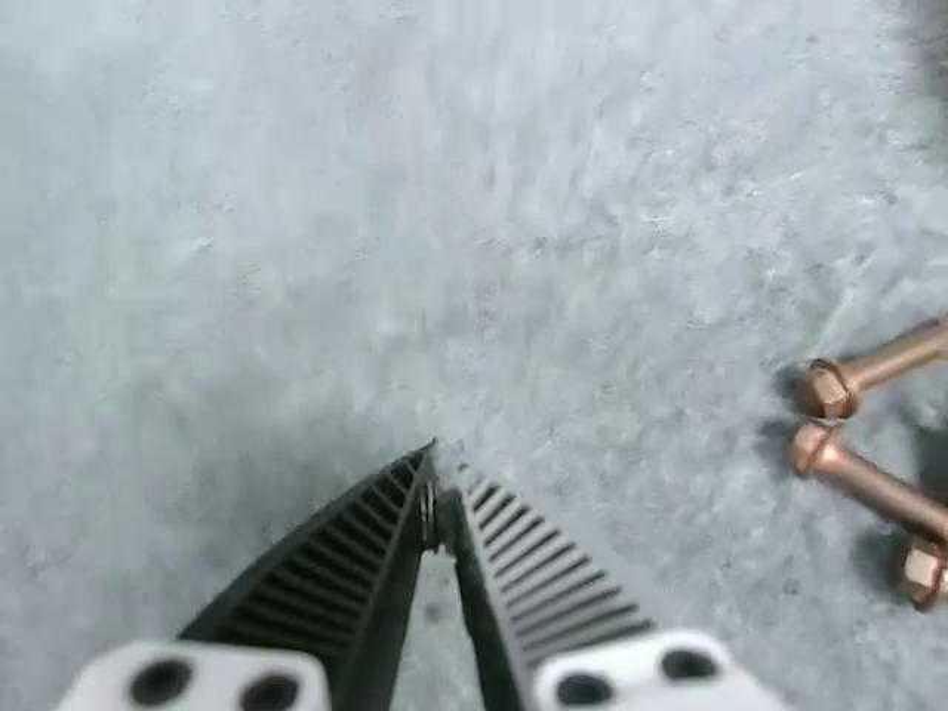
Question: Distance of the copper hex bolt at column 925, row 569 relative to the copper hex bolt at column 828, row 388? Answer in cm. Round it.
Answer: 5 cm

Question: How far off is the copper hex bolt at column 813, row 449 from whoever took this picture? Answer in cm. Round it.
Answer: 19 cm

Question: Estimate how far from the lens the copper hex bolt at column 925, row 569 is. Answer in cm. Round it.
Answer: 17 cm

